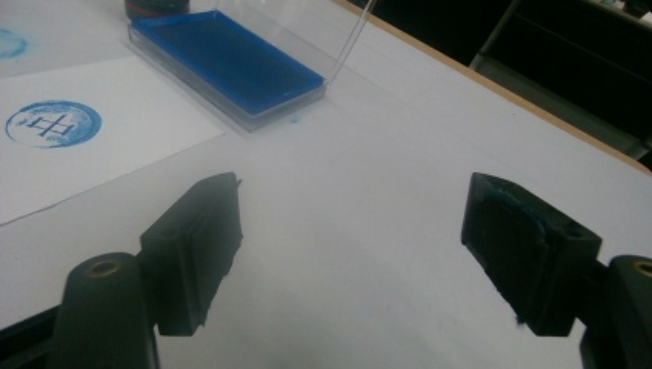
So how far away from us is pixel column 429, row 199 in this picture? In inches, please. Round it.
About 9in.
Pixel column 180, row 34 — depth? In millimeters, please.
About 263mm.
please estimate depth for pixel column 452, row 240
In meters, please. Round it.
About 0.21m.
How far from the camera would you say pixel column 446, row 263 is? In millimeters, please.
About 197mm.
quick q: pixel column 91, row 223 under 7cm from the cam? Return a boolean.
False
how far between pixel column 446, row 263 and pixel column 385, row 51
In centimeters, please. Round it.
About 29cm.
